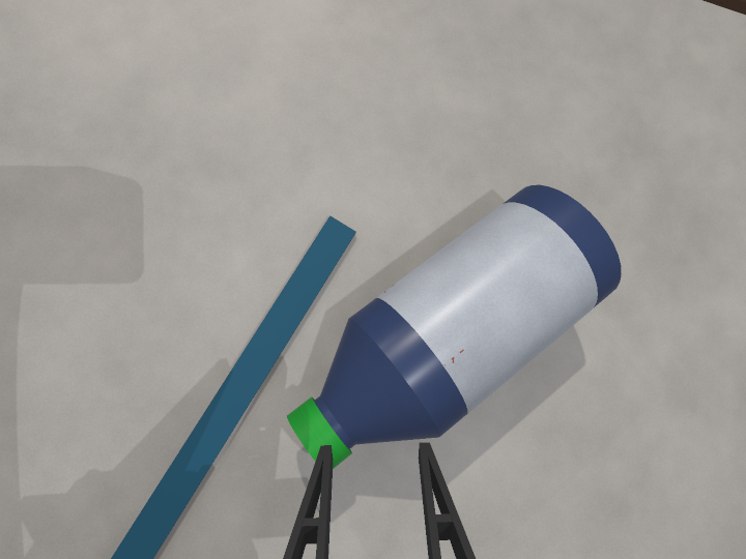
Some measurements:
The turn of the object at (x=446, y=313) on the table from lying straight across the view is 37 deg.
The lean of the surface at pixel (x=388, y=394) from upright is 57 deg.
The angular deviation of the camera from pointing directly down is 11 deg.
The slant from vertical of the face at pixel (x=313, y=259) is 90 deg.
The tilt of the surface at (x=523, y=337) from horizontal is 31 deg.
